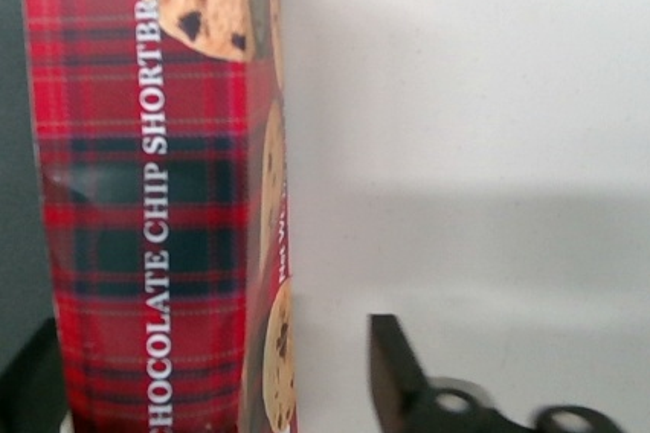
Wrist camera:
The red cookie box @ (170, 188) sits 7 centimeters from the gripper's fingertips.
